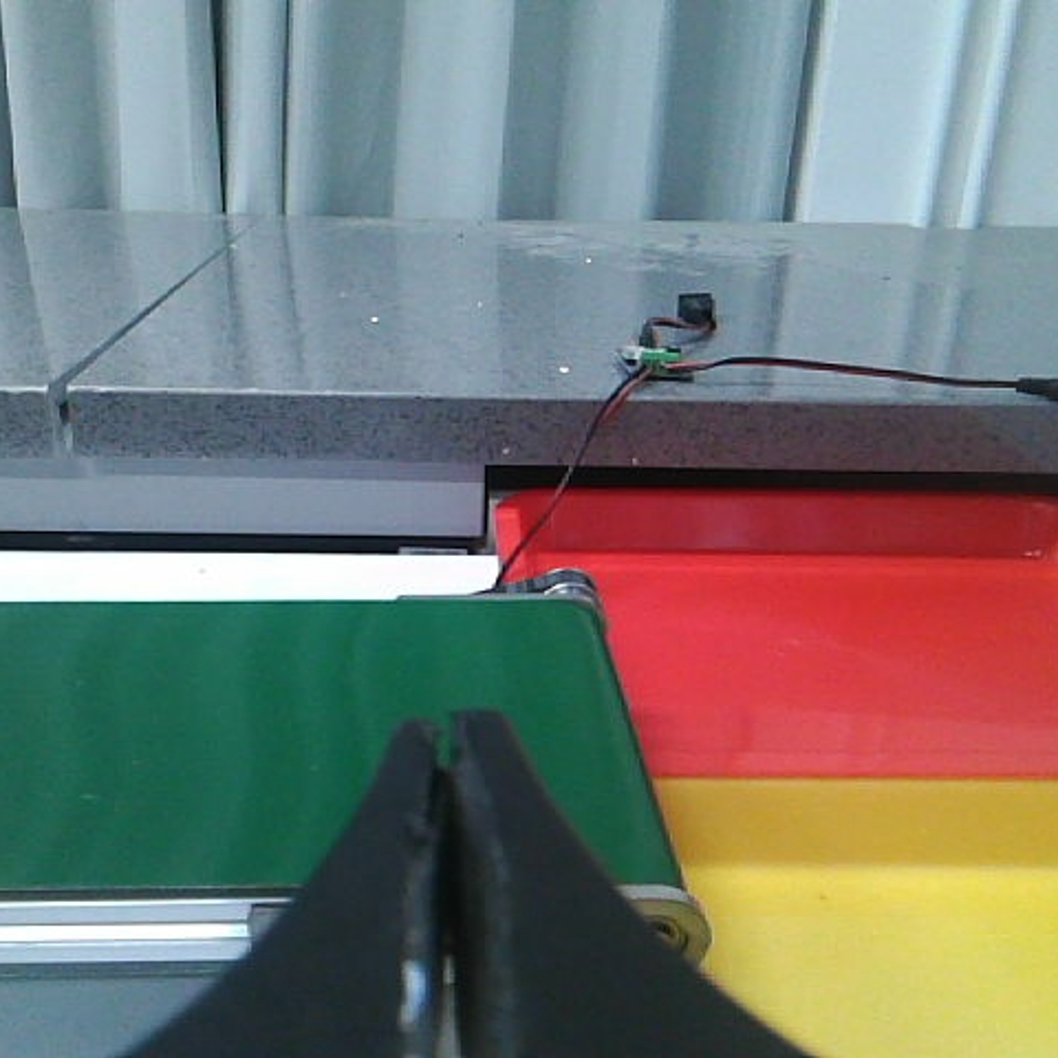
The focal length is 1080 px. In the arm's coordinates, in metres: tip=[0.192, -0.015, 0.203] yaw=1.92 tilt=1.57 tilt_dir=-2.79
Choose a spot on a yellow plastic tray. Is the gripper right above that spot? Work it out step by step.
Yellow plastic tray: pixel (935, 884)
Going straight down, the gripper lands: below the image
Error right in the image ≈ 0.156 m
Error up in the image ≈ 0.204 m
Image right, in the arm's axes = (cos(yaw), sin(yaw)) = (cos(1.92), sin(1.92)) = (-0.342, 0.940)
Image up, in the arm's axes = (-sin(yaw), cos(yaw)) = (-0.940, -0.342)
Move = error right * image right + error up * image up = 0.156 * (-0.342, 0.940) + 0.204 * (-0.940, -0.342) = (-0.245, 0.077) m
Goal = tip + move = (0.192, -0.015) + (-0.245, 0.077) = (-0.053, 0.062) m
Length of the move = sqrt((-0.245)^2 + 0.077^2) = 0.257 m
Lined up (within 0.02 m)? 0.257 >= 0.02, so no
